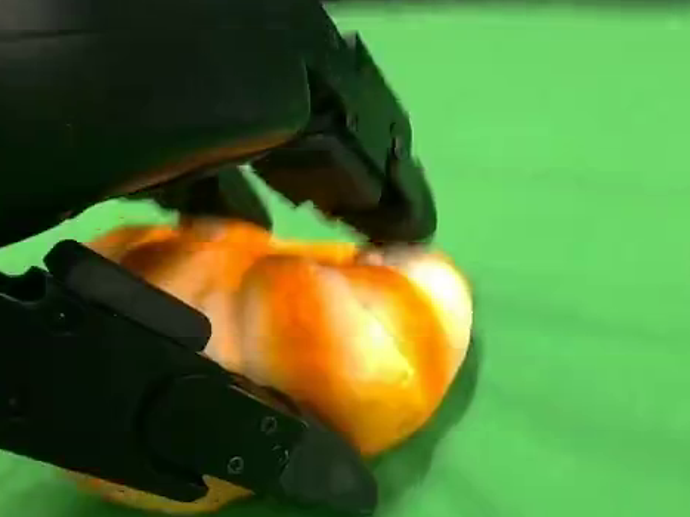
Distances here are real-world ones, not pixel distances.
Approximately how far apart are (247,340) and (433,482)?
51 mm

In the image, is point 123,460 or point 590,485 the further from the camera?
point 590,485

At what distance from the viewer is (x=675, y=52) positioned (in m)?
0.322

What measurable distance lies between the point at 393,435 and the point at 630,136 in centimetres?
18.5

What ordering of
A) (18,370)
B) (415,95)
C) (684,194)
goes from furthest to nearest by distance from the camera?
(415,95) > (684,194) > (18,370)

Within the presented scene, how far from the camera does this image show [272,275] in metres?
0.120

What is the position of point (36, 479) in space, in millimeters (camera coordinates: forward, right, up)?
(144, -80, -57)

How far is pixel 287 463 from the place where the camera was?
103 mm

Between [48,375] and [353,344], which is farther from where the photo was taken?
[353,344]

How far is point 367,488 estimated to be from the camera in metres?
0.114

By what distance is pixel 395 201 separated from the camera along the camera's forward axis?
13.5 cm

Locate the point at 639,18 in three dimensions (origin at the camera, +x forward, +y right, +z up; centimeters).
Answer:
(38.5, 18.7, 15.3)

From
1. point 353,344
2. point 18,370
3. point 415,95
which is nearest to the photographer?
point 18,370

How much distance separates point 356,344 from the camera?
11.7cm

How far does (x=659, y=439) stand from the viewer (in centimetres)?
12.5

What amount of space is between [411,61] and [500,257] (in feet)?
0.761

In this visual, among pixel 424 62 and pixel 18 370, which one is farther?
pixel 424 62

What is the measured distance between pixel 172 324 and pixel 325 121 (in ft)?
0.150

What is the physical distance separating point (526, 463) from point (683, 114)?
19.8cm

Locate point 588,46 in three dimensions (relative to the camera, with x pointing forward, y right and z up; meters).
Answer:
(0.353, 0.143, 0.125)

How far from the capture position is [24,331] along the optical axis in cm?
7.4

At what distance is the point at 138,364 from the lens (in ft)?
0.281

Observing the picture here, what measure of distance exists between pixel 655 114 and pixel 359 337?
0.684ft
